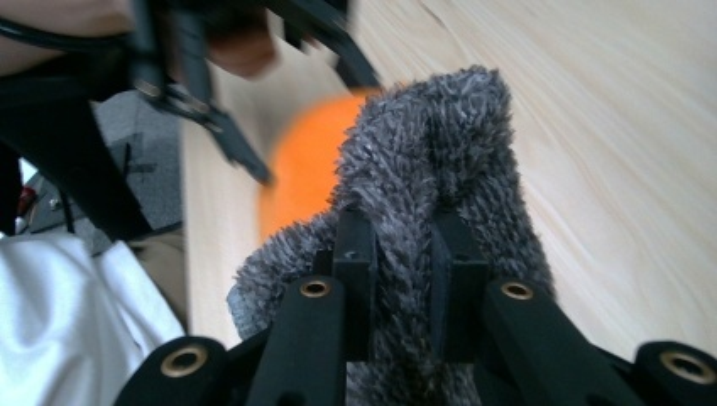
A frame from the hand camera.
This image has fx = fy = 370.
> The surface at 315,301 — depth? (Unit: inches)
about 2.6 inches
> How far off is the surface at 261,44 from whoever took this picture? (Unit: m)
about 0.223 meters
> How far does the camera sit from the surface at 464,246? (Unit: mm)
about 78 millimeters
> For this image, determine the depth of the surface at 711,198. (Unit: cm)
about 21.4 centimeters
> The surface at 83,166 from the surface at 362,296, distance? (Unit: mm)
about 476 millimeters
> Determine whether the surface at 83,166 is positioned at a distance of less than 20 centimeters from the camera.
no
